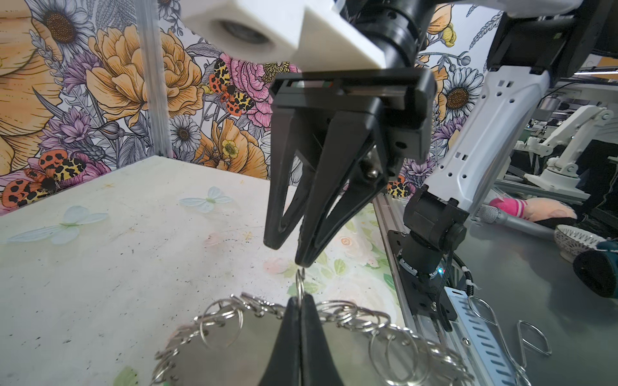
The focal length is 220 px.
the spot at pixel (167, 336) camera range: 26.1 centimeters
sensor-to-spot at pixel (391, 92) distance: 10.8 centimeters
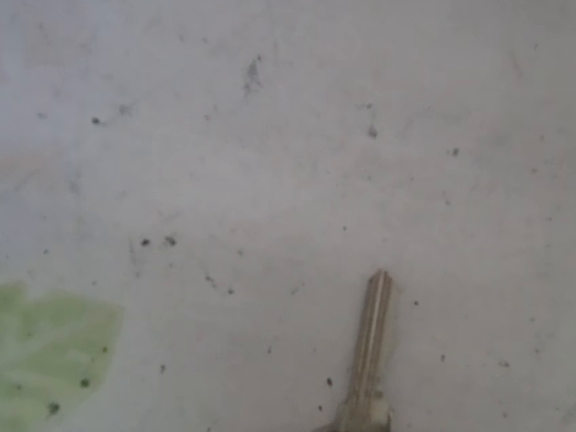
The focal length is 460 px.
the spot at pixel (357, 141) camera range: 10.3 centimeters
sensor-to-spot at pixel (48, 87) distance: 10.2 centimeters
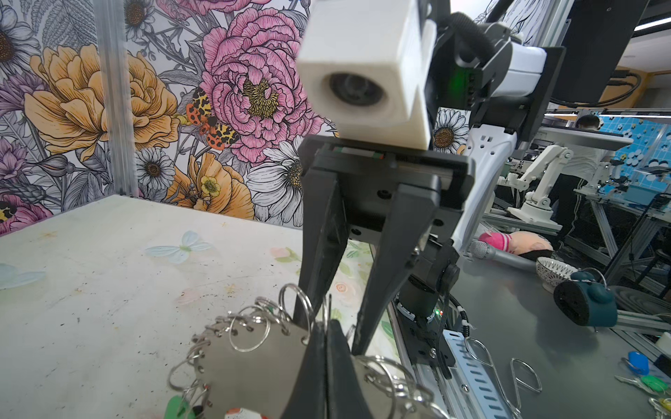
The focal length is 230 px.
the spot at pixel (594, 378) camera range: 38.2 centimeters
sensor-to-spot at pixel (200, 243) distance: 51.1 centimeters
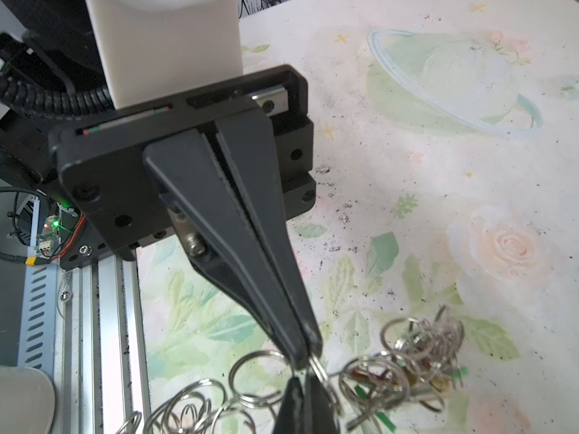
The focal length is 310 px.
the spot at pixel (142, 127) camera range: 11.1 centimeters
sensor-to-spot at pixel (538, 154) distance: 34.6 centimeters
